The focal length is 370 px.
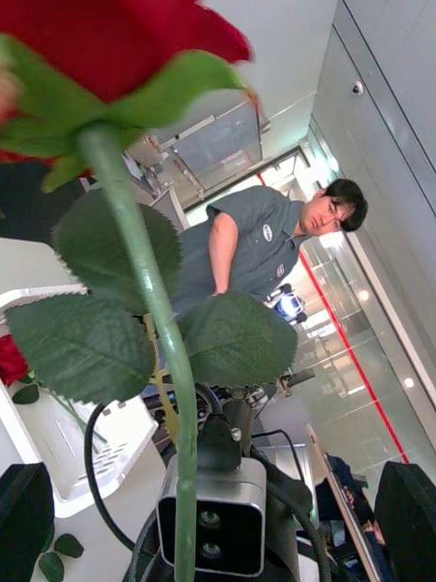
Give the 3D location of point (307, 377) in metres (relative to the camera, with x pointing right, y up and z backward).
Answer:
(1.252, -1.216, -5.113)

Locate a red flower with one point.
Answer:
[107,39]

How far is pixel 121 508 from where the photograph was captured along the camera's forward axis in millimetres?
758

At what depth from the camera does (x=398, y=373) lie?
4.86 metres

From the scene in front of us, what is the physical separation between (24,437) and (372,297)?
511.1cm

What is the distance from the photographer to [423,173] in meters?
3.08

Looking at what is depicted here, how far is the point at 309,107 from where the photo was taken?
4496mm

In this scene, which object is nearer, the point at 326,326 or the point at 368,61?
the point at 368,61

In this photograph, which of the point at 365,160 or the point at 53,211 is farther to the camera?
the point at 365,160

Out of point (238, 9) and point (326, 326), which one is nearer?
point (238, 9)

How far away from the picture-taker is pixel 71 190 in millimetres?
3296

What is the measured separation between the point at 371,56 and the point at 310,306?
3.12 m

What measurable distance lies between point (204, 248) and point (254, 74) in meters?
2.71

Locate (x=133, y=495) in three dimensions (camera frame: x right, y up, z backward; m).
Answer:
(-0.190, -0.464, -0.820)

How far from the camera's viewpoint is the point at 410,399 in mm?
4782

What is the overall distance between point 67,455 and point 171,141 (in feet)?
11.15

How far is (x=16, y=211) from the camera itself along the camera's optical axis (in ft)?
7.59

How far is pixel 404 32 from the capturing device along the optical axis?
8.390ft
